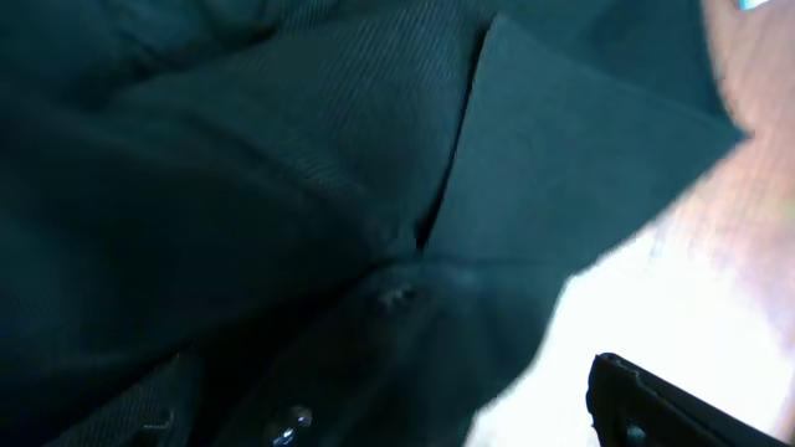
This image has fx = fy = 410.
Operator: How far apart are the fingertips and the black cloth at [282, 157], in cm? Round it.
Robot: 7 centimetres
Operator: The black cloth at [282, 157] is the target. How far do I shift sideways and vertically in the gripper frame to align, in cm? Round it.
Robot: 3 centimetres to the left, 4 centimetres up
